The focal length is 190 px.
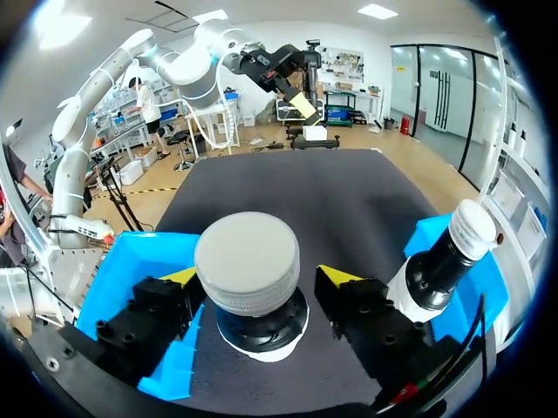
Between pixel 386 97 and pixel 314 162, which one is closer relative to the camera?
pixel 314 162

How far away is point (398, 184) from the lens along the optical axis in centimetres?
42.2

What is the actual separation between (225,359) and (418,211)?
1.562ft

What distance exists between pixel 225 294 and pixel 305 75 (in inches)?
102.02

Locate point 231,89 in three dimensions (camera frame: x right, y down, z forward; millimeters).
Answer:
(-794, -2432, 3306)

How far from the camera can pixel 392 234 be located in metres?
0.296

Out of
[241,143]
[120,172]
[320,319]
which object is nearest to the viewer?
[320,319]

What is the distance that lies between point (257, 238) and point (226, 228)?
0.015 m

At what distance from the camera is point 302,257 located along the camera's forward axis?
28.8 centimetres

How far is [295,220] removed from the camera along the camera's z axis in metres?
0.356

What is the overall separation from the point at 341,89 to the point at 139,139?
470.8 centimetres

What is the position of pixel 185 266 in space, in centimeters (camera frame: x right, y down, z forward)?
(-13.8, 10.3, 27.0)

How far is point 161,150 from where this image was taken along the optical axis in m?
2.879

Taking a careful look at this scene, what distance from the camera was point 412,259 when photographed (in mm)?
115

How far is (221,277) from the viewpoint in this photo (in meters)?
0.064

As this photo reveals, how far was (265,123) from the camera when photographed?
3.808 metres

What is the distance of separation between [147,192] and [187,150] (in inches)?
43.52

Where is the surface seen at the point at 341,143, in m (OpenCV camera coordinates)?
(1.159, -0.976, 2.693)

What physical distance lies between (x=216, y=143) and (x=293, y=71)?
8.918ft

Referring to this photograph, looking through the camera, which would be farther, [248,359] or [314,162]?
[314,162]

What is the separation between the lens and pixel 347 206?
374 mm

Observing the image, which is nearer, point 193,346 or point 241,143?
point 193,346

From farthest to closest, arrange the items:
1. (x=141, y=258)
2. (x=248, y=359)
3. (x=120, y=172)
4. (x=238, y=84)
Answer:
(x=238, y=84) → (x=120, y=172) → (x=141, y=258) → (x=248, y=359)
